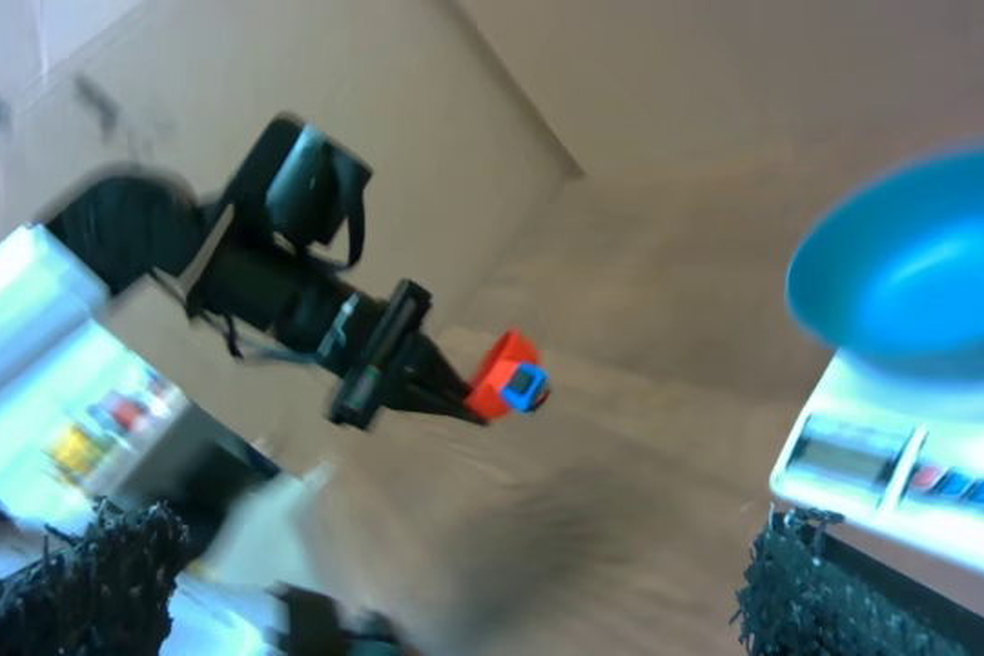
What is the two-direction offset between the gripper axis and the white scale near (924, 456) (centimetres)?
27 centimetres to the right; 15 centimetres down

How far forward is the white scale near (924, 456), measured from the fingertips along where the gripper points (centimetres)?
roughly 22 centimetres

